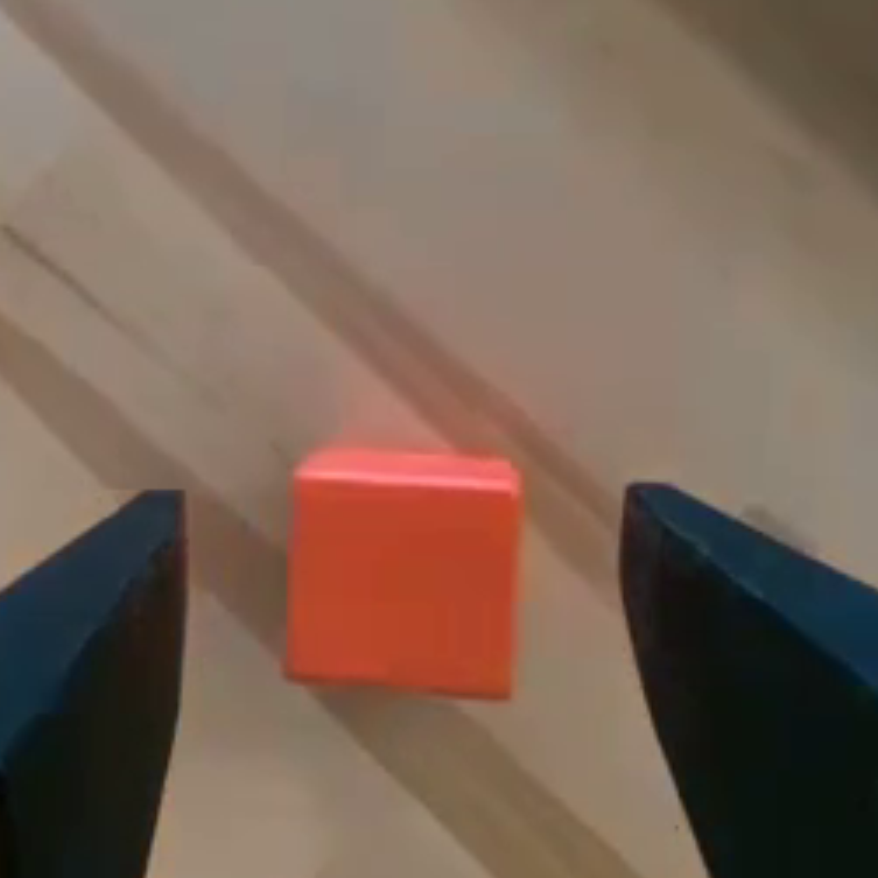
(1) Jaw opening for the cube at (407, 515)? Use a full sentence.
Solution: In reality, the cube at (407, 515) is 2.9 cm wide.
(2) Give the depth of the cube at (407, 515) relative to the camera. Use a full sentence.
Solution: Along the camera's viewing axis, the cube at (407, 515) is 15.1 cm out.
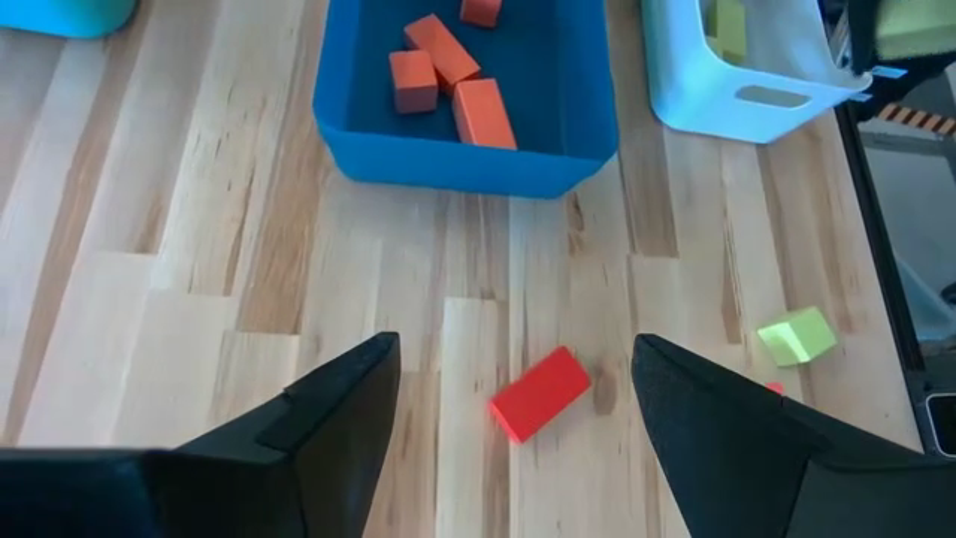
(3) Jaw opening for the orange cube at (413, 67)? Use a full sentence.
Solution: In reality, the orange cube at (413, 67) is 2.8 cm wide.
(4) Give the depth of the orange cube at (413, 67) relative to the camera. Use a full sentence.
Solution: Along the camera's viewing axis, the orange cube at (413, 67) is 33.6 cm out.
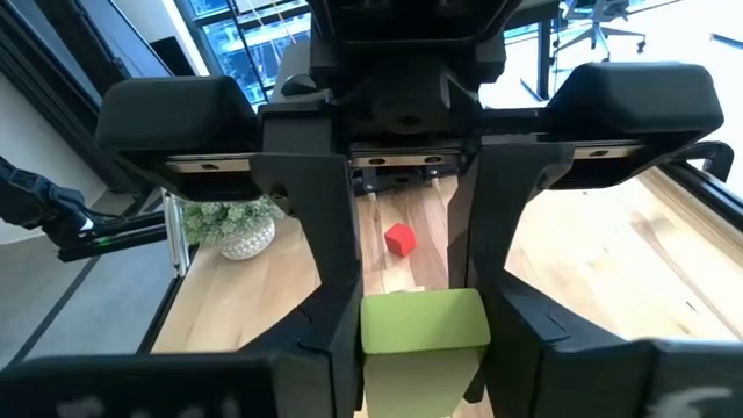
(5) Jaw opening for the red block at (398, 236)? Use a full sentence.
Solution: In reality, the red block at (398, 236) is 4.3 cm wide.
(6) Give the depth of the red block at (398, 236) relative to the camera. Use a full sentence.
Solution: Along the camera's viewing axis, the red block at (398, 236) is 51.6 cm out.
